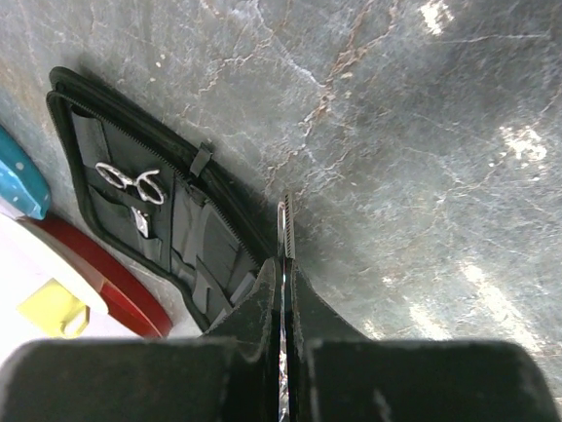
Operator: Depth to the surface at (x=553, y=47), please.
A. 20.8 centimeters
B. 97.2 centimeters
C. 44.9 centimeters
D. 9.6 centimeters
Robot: D
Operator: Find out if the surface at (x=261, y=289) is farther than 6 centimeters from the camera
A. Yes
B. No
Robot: A
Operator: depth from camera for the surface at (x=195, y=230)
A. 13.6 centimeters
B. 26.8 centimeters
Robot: B
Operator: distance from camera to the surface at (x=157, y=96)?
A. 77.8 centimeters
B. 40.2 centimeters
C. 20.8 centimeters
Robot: C
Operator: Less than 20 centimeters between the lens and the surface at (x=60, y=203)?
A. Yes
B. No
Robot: B
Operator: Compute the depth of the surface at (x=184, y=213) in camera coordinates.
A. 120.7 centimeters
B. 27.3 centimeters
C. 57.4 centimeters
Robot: B
